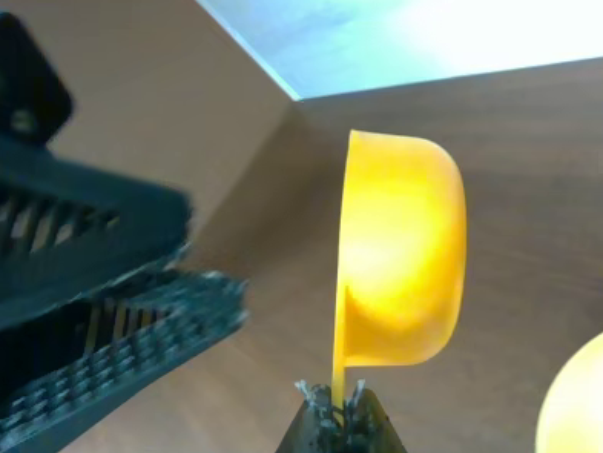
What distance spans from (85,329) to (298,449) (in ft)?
0.35

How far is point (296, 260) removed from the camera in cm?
62.4

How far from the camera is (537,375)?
321 millimetres

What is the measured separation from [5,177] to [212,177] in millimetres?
816

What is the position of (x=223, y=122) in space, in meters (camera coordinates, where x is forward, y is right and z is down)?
(0.926, -0.140, -0.190)

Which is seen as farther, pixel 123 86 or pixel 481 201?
pixel 123 86

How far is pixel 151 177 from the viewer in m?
0.87

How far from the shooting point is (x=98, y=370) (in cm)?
14.3

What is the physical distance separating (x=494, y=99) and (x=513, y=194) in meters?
0.16

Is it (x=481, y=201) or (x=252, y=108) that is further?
(x=252, y=108)

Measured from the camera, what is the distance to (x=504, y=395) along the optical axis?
1.083 ft

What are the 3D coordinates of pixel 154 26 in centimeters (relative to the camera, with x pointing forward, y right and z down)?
(85.4, -24.3, -33.2)

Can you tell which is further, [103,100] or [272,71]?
[272,71]

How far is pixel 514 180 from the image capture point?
1.463 feet

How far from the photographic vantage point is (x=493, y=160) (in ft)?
1.58

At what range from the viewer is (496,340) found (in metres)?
0.36

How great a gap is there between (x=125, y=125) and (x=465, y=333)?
673 millimetres

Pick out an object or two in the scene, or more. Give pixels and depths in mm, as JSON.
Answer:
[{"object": "scoop", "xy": [398, 246], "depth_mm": 100}]
